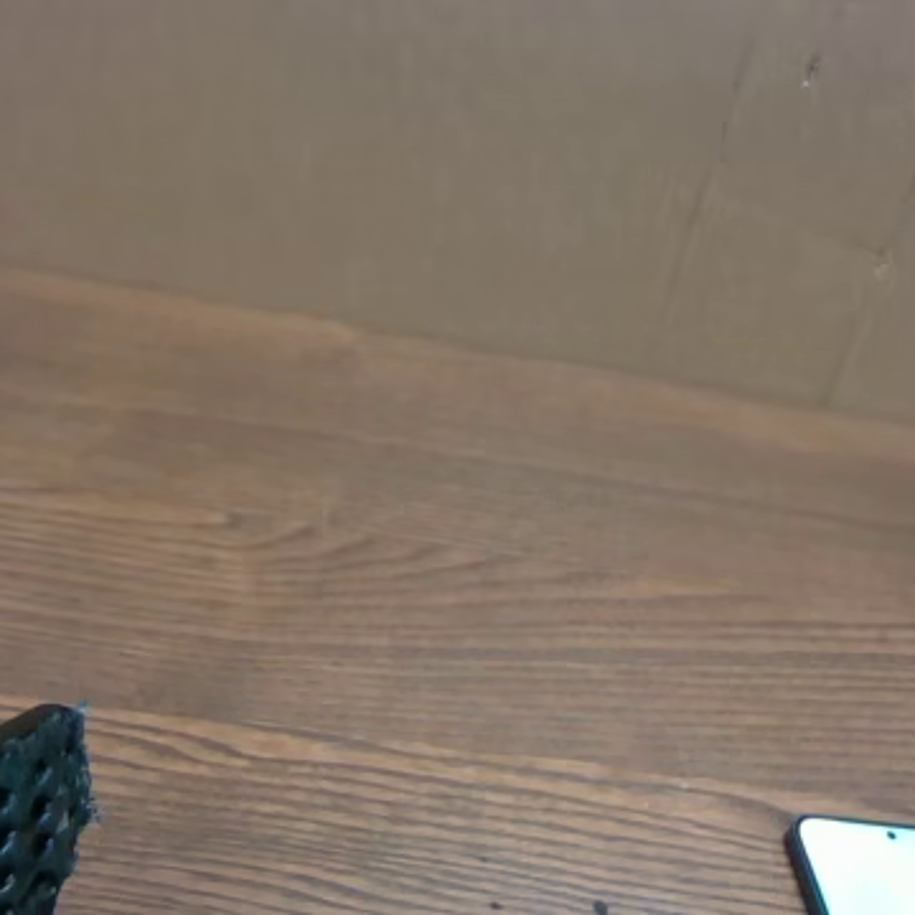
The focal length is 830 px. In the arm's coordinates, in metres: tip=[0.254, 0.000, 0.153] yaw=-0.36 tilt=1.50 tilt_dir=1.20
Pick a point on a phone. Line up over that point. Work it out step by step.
Phone: at (873, 865)
Going straight down, the gripper lands: below the picture
Offset right in the picture ≈ 0.170 m
Offset up in the picture ≈ 0.110 m
Picture right, in the arm's axes = (cos(yaw), sin(yaw)) = (cos(-0.36), sin(-0.36)) = (0.936, -0.352)
Picture up, in the arm's axes = (-sin(yaw), cos(yaw)) = (0.352, 0.936)
Move = offset right * picture right + offset up * picture up = 0.170 * (0.936, -0.352) + 0.110 * (0.352, 0.936) = (0.198, 0.043) m
Goal = tip + move = (0.254, 0.000) + (0.198, 0.043) = (0.452, 0.043) m
Length of the move = sqrt(0.198^2 + 0.043^2) = 0.203 m
Lined up before moving (within 0.02 m)? 0.203 >= 0.02, so no
